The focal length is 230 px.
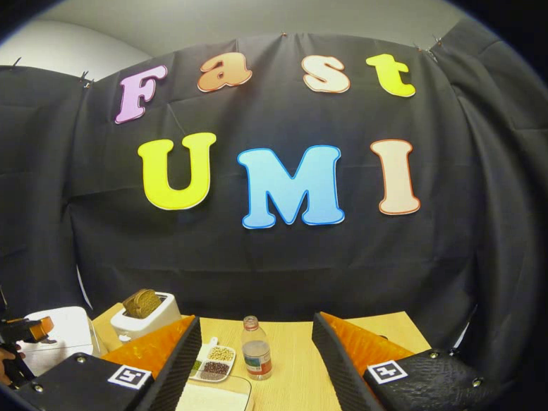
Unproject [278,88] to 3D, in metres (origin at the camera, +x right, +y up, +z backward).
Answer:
(0.025, 0.486, -0.728)

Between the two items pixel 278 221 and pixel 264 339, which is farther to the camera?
pixel 278 221

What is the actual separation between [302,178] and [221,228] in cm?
32.8

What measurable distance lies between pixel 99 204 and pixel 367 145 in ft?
3.54

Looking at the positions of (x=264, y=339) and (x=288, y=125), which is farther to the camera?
(x=288, y=125)

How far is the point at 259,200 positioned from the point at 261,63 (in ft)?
2.03

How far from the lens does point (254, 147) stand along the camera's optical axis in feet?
2.42

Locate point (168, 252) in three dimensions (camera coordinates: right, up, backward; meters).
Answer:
(-0.389, -0.191, -0.755)

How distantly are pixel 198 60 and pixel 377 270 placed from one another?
3.803 ft

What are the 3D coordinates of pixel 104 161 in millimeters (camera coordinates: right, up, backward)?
(-715, 232, -753)

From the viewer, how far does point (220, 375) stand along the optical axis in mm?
385

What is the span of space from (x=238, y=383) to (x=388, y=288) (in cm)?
60.2

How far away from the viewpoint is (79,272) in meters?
0.74

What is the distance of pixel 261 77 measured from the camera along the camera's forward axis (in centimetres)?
73.0

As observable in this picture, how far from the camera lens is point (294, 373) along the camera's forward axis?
396 millimetres

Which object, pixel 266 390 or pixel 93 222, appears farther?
pixel 93 222

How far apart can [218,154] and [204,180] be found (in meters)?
0.12

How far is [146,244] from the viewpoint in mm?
757

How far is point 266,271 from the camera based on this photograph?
2.415 feet

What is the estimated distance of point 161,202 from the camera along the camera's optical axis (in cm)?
74.2

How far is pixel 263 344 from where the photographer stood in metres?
0.37
